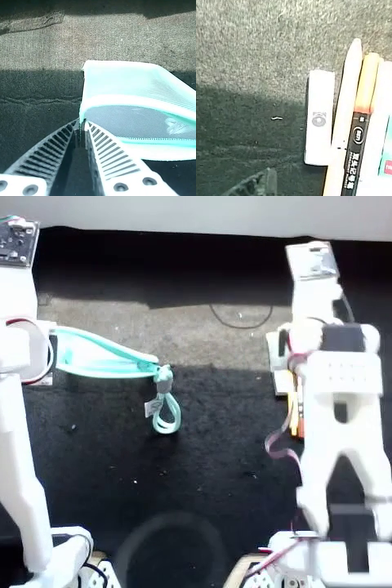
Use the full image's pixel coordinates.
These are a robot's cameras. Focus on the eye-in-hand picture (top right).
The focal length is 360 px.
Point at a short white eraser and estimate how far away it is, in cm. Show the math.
Pixel: (318, 128)
Opposite edges: (317, 165), (321, 70)
Size in pixels = √((321 − 317)² + (165 − 70)²) = 95 px
Real size ≈ 6.4 cm
Distance from the camera = focal length × real size ÷ size in pixels = 360 × 6.4 ÷ 95 = 24.3 cm
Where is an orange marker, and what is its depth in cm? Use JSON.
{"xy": [357, 172], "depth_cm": 23.9}
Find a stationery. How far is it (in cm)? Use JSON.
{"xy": [359, 148], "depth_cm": 24.1}
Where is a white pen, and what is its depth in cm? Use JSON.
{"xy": [375, 164], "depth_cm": 23.9}
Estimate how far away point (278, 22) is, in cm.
25.2
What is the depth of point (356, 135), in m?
0.242
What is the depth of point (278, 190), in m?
0.245
